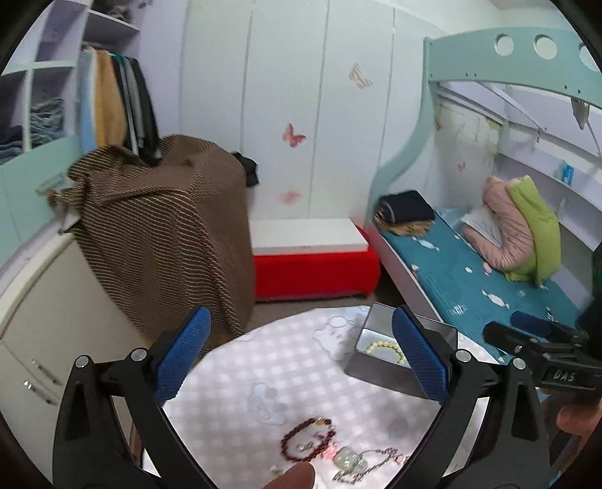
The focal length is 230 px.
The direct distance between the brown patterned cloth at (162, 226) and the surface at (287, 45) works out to 1.079 metres.
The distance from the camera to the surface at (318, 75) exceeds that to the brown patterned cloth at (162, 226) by 0.482 metres.
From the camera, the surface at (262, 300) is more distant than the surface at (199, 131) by 0.220 metres.
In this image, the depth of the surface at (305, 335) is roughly 0.344 metres.
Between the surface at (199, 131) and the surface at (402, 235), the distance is 1.241 metres.
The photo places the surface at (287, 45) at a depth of 0.869 metres.
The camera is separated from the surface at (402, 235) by 1.194 metres.
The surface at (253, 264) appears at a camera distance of 1.067 metres.
